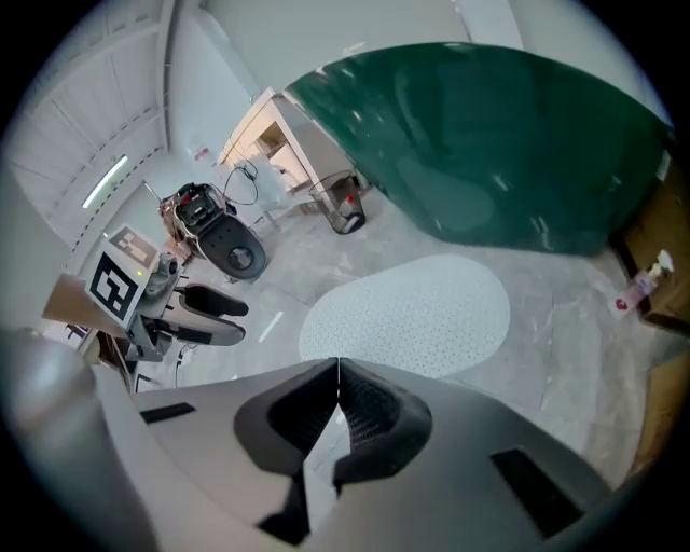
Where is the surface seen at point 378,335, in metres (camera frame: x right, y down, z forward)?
(0.110, 0.166, 0.443)

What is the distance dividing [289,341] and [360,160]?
0.651 m

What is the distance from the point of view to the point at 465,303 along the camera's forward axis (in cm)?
38.4

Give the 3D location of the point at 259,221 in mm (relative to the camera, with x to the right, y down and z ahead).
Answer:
(-994, -691, 1816)

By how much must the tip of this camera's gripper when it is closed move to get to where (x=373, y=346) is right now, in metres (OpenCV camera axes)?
(0.100, 0.140, 0.323)

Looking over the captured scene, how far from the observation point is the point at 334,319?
0.540 metres

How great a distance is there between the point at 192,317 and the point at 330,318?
43.9 cm

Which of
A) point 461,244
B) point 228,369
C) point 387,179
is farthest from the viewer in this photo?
point 228,369

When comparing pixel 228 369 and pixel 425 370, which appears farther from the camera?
pixel 228 369

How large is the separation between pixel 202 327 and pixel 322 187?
0.872 metres

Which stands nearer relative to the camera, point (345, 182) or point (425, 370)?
point (425, 370)

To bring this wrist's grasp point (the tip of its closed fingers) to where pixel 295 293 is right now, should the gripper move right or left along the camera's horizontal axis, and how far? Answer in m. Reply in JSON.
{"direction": "left", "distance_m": 0.192}

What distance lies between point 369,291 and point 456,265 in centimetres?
30.3

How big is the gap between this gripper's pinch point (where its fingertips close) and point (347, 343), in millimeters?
391

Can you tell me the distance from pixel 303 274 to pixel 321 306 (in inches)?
9.56

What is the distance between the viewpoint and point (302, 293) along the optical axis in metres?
0.691

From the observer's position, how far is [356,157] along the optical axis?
0.421m

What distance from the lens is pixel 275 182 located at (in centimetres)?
97.1

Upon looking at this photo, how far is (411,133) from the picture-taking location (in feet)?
0.873

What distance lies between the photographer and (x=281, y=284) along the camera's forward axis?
802 millimetres

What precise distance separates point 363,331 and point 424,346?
0.176 metres

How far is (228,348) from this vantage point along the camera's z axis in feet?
2.217

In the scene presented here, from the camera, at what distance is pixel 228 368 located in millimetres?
599

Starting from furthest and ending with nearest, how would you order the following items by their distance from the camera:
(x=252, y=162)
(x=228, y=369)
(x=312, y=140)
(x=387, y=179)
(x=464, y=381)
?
(x=252, y=162), (x=312, y=140), (x=228, y=369), (x=387, y=179), (x=464, y=381)

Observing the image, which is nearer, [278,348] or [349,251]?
[278,348]

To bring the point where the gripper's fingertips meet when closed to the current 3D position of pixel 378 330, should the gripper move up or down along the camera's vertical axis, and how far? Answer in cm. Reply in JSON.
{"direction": "down", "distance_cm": 10.0}

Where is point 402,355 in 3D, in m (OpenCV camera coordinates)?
(0.161, 0.201, 0.383)
